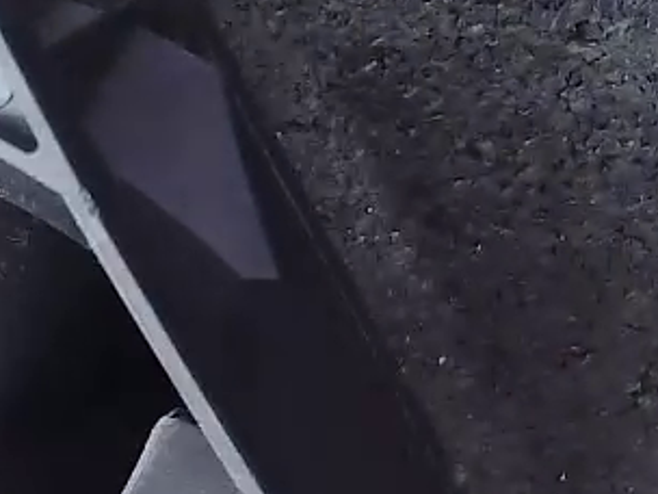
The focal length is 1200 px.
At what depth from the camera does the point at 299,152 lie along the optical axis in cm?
11.0

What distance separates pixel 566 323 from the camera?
11.3 cm

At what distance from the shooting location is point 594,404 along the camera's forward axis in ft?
0.379

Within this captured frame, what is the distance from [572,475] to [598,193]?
0.031 metres

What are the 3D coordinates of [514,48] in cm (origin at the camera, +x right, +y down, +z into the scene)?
(1.6, -1.8, 10.3)

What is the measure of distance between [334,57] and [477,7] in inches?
0.54

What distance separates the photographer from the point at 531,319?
11.3 centimetres

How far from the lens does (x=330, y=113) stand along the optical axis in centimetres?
10.8

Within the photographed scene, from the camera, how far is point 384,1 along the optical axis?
4.07 inches

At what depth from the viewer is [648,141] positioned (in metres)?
0.104

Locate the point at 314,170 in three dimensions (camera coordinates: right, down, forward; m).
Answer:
(-0.001, -0.007, 0.111)

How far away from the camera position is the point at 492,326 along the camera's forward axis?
0.374 feet

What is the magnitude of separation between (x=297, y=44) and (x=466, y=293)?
0.029m

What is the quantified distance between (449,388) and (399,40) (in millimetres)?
35

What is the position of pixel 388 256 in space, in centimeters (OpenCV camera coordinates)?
(0.6, 0.1, 11.3)

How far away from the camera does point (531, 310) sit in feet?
0.370
